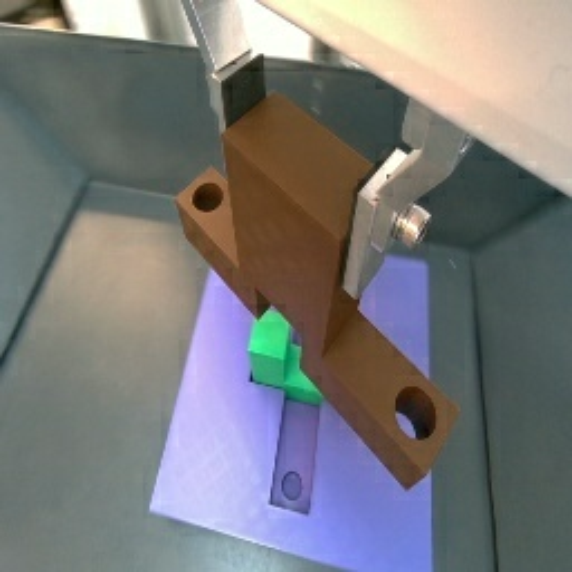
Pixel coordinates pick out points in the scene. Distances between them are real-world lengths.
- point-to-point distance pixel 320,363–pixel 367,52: 12.4 cm
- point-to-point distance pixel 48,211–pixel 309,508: 42.1 cm
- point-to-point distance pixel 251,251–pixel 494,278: 34.9 cm
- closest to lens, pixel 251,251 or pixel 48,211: pixel 251,251
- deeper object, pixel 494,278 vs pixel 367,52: pixel 494,278
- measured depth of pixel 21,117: 44.3 cm
